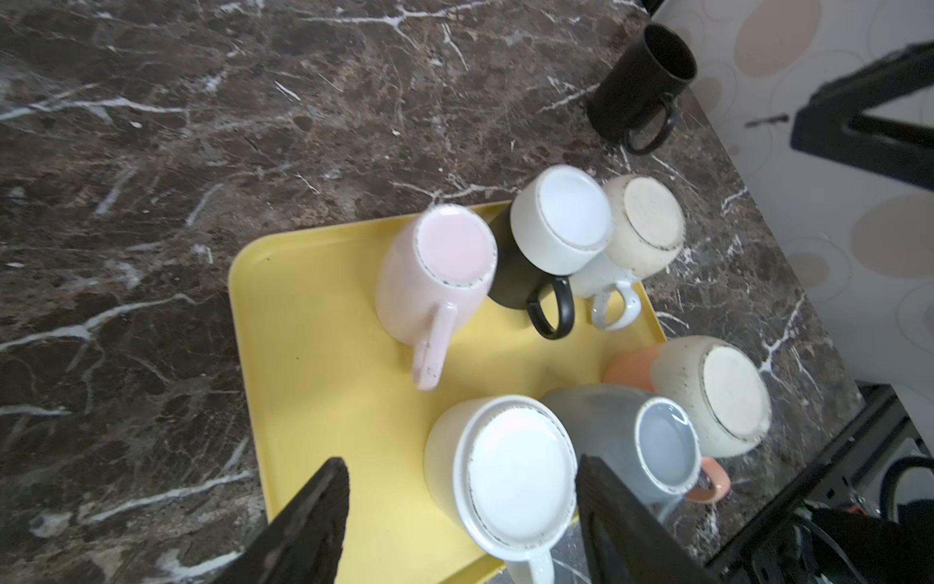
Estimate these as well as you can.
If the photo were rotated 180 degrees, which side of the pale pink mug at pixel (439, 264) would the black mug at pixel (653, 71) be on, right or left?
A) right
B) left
B
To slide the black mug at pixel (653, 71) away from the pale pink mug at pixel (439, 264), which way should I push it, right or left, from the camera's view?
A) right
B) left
A
